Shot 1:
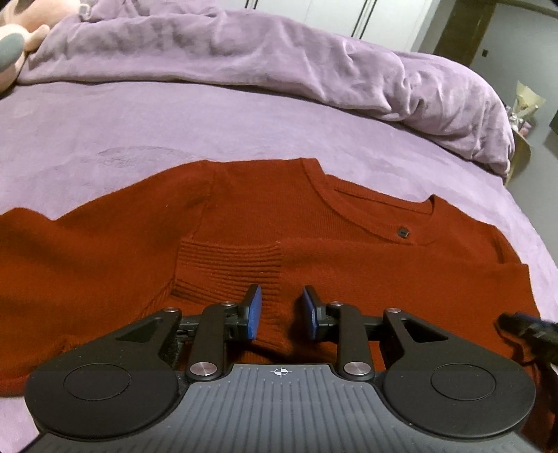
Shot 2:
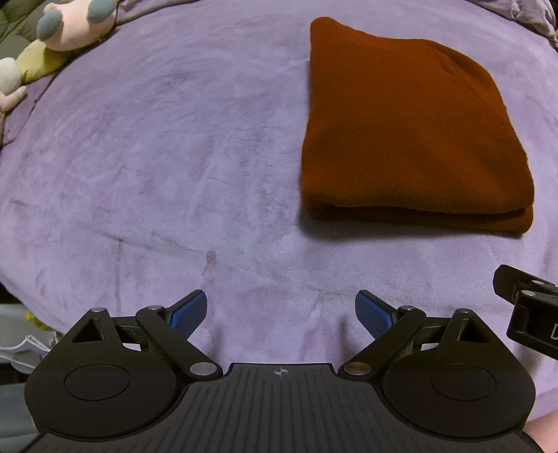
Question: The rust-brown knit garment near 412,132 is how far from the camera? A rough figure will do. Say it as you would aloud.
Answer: Seventeen centimetres

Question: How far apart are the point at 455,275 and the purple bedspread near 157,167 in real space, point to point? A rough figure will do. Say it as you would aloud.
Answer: Thirty-two centimetres

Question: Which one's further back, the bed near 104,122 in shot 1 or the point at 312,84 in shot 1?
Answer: The point at 312,84 in shot 1

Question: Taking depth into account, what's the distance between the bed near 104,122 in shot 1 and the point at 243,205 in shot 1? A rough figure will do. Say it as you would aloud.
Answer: Twenty-four centimetres

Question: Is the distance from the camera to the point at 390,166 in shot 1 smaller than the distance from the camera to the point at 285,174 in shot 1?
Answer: No

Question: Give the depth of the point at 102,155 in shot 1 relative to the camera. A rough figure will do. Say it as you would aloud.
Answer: Twenty-two centimetres

